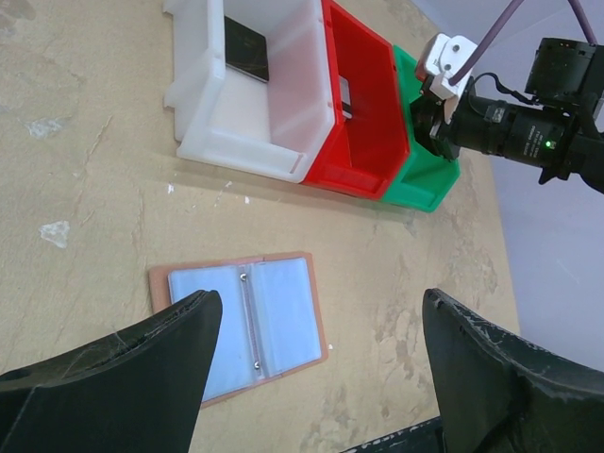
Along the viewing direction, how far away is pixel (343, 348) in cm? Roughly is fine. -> It's 41 centimeters away.
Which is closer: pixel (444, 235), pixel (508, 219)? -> That would be pixel (444, 235).
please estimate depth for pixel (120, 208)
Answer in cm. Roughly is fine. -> Looks like 30 centimeters.
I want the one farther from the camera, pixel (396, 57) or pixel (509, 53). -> The farther one is pixel (509, 53).
